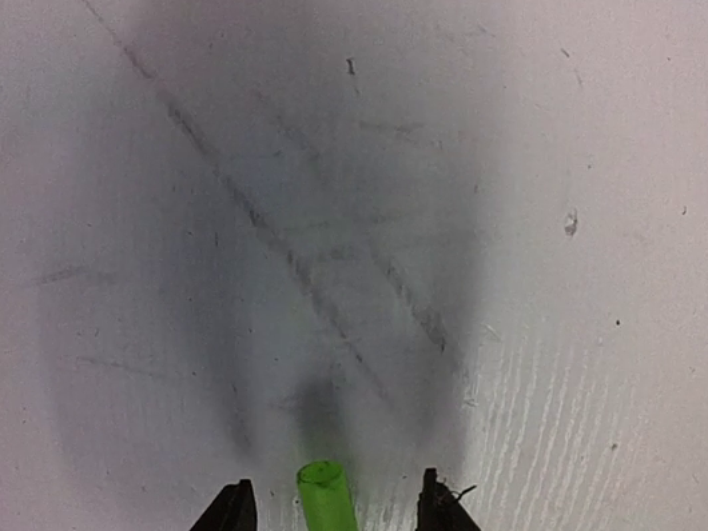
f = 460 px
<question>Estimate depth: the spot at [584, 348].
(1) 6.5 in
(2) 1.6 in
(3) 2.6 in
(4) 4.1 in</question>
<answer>(4)</answer>
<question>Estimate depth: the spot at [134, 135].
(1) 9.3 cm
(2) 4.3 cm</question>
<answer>(1)</answer>
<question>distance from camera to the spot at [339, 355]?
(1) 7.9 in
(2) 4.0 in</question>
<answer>(2)</answer>
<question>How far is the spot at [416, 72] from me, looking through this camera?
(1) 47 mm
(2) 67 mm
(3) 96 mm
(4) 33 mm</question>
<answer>(3)</answer>
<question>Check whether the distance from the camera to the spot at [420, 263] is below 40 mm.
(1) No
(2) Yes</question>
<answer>(1)</answer>
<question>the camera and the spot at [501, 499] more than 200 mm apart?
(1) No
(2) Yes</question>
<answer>(1)</answer>
